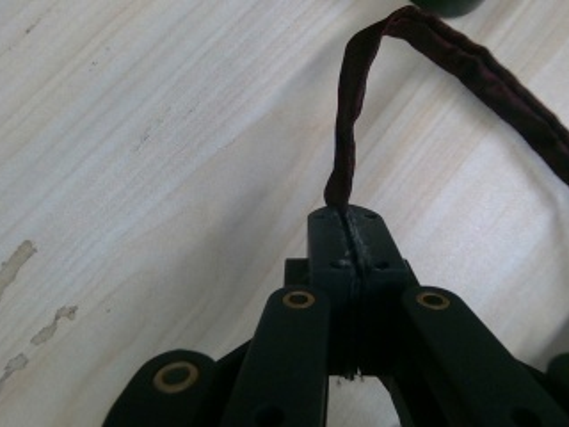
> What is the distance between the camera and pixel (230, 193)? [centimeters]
Looks like 14.4 centimeters.
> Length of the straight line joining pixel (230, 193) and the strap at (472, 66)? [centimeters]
I'd say 10.7 centimeters.
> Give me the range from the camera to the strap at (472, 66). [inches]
Maybe 5.8 inches.
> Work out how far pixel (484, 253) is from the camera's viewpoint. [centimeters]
Looks like 14.5 centimeters.
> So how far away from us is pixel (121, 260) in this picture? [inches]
That's 5.5 inches.
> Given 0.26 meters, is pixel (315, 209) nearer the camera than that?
yes
